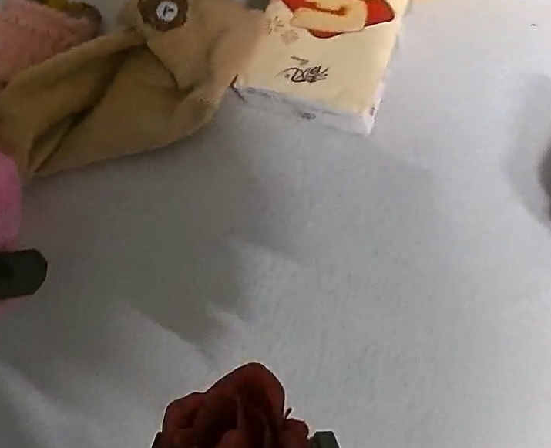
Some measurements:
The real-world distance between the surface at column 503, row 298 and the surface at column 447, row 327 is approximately 0.025 m.
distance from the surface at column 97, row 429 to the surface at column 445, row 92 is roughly 0.206 m
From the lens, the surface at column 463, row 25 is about 0.187 m away.
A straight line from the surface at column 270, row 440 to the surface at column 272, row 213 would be 0.107 m long.
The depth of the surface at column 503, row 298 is 0.161 m.
